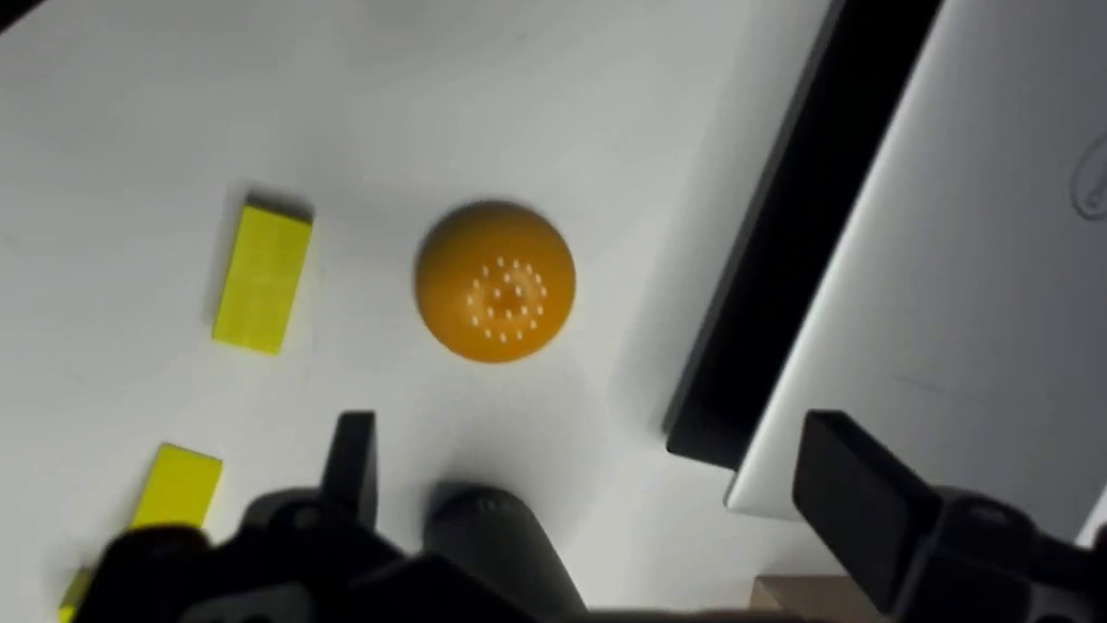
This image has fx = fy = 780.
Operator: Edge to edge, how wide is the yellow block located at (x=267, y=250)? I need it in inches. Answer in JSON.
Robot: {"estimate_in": 1.1}
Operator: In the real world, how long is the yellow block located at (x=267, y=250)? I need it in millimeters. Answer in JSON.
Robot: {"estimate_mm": 58}
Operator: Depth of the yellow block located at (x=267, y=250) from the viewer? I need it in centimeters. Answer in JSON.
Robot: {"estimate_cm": 32.0}
